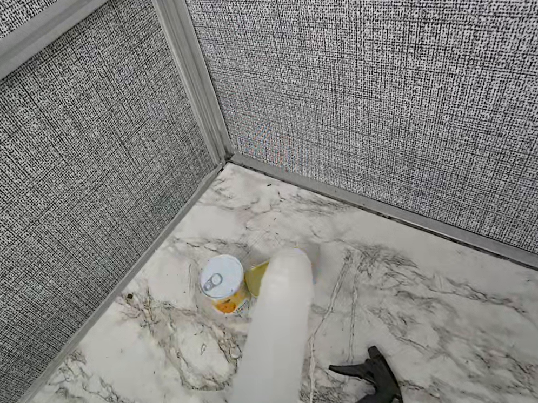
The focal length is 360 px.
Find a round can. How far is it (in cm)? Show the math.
Position in the image: (220, 281)
Edge pixels: (208, 261), (243, 303)
Size in pixels = sqrt((243 - 208)**2 + (303 - 261)**2) = 55 px
True size ~ 8.7 cm
Distance from the camera = focal length * true size / size in pixels = 360 * 8.7 / 55 = 56.9 cm
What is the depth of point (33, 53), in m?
0.495
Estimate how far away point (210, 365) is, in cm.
56.2
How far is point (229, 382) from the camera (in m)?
0.539
